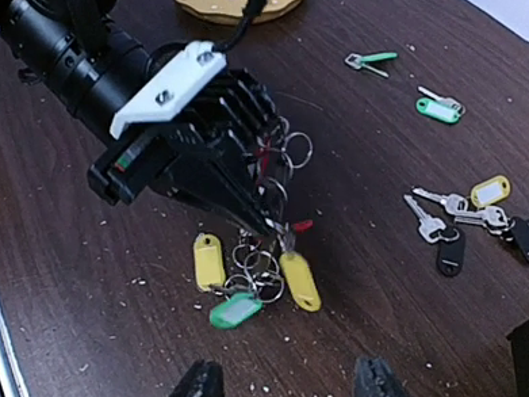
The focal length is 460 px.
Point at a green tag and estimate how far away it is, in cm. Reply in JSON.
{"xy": [242, 305], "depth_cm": 32.3}
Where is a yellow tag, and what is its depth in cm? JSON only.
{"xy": [294, 266], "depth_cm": 29.0}
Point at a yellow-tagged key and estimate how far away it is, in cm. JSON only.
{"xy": [489, 191], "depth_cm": 40.1}
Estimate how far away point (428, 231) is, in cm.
37.9
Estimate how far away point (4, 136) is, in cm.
44.6
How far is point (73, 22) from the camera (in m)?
0.207
